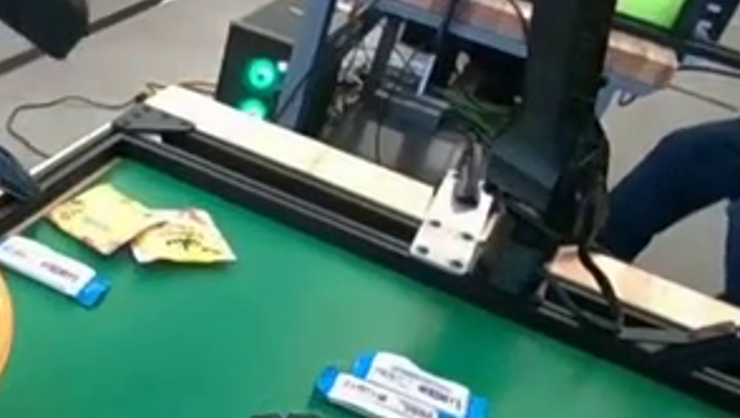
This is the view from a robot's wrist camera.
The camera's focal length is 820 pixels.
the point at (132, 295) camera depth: 57.5 centimeters
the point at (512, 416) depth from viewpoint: 59.4 centimeters
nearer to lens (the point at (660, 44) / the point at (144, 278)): the point at (144, 278)
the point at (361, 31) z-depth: 194.6 centimeters
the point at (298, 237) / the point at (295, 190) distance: 7.1 centimeters
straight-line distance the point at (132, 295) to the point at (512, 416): 28.6 centimeters
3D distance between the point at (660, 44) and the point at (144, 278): 131.5 centimeters
